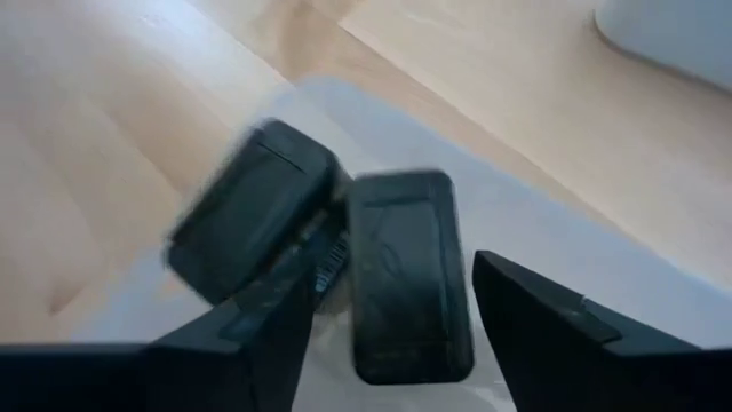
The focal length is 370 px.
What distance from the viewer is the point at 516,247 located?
0.178 meters

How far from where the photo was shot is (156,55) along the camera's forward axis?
25.4 cm

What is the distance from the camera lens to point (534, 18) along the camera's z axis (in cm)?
21.1

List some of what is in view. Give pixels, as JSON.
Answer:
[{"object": "clear tray", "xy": [561, 234]}]

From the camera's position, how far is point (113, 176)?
0.759 feet

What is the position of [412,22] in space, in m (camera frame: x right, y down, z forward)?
(0.029, -0.112, 0.225)

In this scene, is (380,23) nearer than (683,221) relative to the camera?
No

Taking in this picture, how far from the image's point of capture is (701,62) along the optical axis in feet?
0.583

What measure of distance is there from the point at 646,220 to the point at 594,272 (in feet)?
0.117

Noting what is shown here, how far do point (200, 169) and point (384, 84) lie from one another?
0.121 metres

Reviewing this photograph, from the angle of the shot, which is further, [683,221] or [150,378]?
[683,221]

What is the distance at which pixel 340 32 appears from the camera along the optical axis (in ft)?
0.760

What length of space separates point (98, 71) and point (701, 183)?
0.365m

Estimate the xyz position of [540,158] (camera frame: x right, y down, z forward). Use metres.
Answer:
(0.089, -0.024, 0.188)

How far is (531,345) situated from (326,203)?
0.071 m

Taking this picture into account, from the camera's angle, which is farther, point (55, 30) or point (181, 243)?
point (55, 30)

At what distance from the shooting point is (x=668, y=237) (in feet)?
0.551

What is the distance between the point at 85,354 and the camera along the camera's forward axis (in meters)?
0.036
